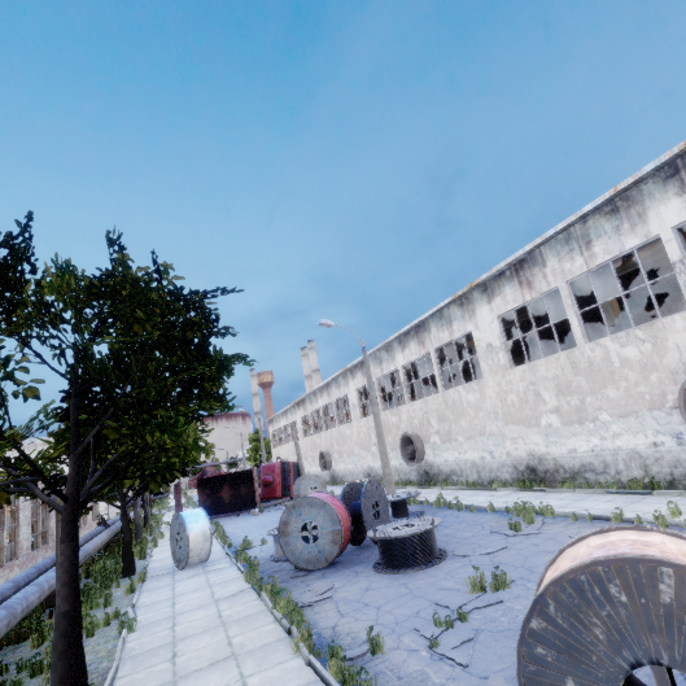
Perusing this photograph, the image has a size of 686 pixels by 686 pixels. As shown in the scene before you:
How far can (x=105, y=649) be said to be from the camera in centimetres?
961

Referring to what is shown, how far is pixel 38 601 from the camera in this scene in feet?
37.5

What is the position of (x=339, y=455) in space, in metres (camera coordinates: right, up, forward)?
(-0.22, -10.96, 40.37)

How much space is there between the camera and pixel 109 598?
13138 millimetres

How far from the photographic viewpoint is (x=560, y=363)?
1647 cm

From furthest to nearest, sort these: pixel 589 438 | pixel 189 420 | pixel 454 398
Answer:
pixel 454 398, pixel 589 438, pixel 189 420

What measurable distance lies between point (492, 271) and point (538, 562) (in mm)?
13286

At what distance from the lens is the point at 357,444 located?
36146 millimetres

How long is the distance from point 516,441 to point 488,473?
2.96 meters

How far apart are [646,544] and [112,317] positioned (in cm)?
836

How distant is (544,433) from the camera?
57.4 ft

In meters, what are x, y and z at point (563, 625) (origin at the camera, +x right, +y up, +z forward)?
(1.75, -2.23, 3.18)

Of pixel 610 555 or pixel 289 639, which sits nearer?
pixel 610 555

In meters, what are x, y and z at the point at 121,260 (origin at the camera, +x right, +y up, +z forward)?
(-4.06, 1.53, 7.95)

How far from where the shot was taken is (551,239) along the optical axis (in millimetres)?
16456

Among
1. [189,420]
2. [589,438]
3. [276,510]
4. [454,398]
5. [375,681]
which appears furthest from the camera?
[276,510]

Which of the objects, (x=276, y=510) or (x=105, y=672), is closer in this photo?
(x=105, y=672)

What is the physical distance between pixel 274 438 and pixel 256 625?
194 feet

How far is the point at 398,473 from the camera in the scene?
29.7 meters

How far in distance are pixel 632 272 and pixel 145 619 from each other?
27884 mm

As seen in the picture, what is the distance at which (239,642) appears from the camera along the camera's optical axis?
27.4 feet

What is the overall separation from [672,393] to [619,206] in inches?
258
